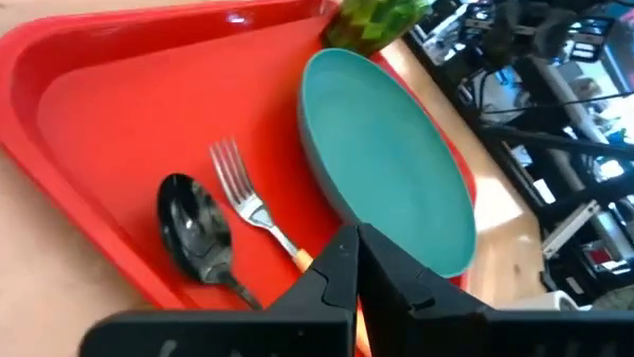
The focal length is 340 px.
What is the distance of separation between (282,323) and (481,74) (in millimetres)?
721

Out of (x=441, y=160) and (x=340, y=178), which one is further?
(x=441, y=160)

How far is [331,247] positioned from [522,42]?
1.697 feet

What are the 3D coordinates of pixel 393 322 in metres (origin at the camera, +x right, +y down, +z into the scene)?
(0.015, 0.027, 0.064)

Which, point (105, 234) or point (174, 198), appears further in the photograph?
point (174, 198)

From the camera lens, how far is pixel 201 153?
222mm

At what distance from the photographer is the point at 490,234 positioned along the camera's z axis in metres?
0.489

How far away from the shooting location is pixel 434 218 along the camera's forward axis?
1.188ft

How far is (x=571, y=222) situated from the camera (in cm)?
62.1

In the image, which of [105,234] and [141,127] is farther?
[141,127]

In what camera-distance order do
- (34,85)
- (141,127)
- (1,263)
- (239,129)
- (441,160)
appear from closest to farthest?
(1,263), (34,85), (141,127), (239,129), (441,160)

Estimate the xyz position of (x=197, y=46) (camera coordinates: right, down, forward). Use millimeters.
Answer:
(-93, -103, 269)

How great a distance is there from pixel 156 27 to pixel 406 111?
0.283 metres

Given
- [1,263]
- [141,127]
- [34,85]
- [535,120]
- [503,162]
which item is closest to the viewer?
[1,263]

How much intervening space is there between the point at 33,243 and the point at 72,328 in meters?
0.040

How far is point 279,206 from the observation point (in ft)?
0.801

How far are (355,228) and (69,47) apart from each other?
0.607 feet

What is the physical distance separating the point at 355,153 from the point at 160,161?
7.21 inches

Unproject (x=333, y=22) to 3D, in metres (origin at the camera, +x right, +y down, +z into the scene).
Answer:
(0.020, -0.181, 0.398)

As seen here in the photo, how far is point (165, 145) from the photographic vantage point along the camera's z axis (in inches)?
8.16

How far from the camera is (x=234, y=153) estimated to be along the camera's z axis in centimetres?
24.0

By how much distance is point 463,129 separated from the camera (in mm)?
637

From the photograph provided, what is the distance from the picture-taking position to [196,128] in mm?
229
